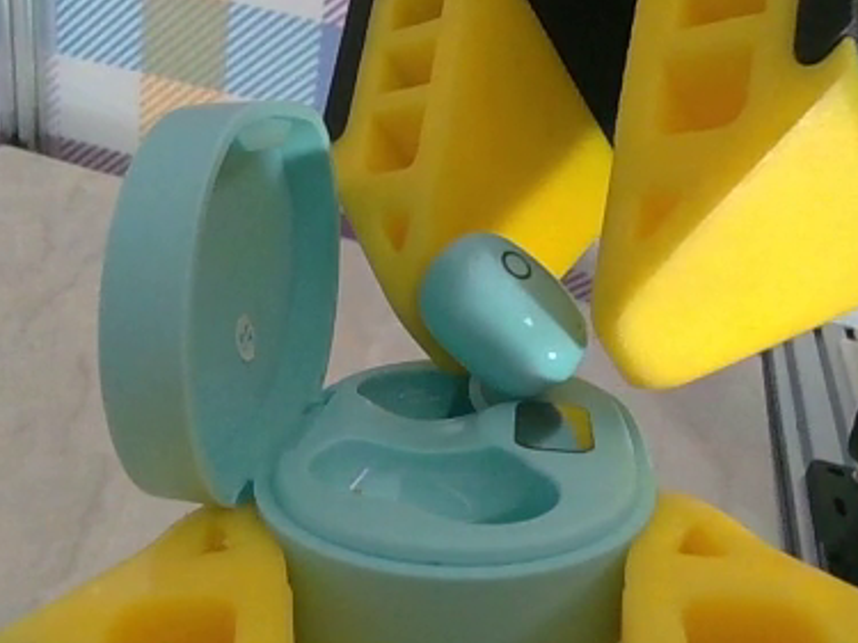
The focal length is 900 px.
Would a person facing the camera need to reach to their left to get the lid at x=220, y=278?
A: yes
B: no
B
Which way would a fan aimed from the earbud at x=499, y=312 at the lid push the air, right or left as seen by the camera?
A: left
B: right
A
